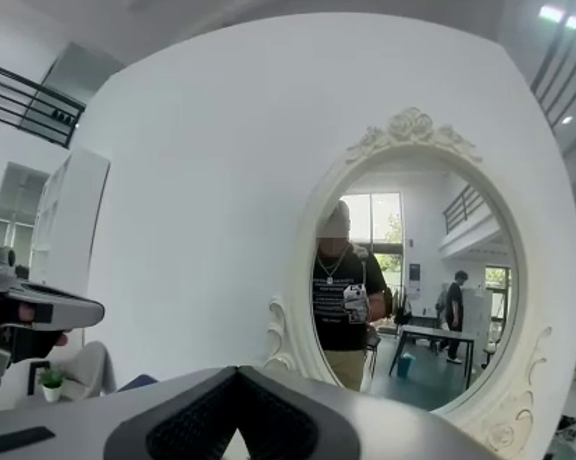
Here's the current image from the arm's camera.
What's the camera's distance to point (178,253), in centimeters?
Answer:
62.1 centimeters
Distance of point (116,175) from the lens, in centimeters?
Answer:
94.2 centimeters
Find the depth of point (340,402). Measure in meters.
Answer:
0.067 meters
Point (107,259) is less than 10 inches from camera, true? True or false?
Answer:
false
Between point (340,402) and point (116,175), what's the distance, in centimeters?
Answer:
137.2 centimeters
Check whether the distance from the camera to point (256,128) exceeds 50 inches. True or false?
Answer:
false
